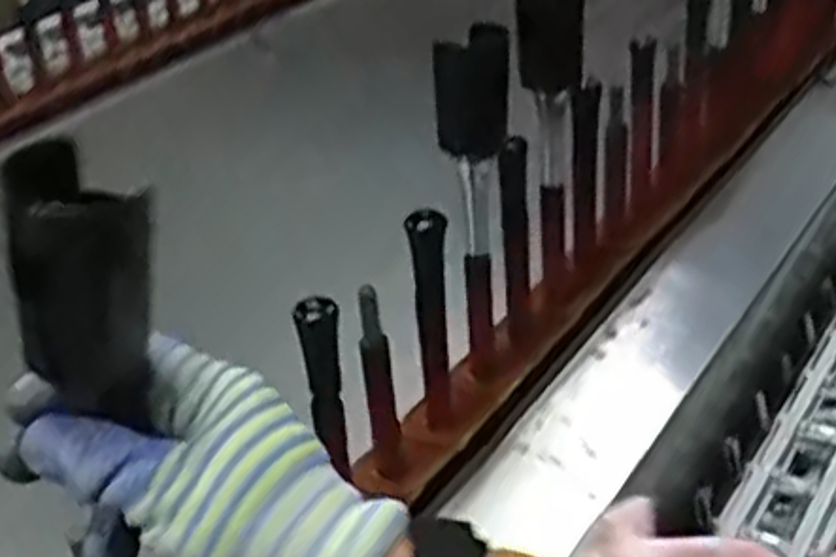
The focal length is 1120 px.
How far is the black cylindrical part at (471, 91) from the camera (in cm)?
63.8
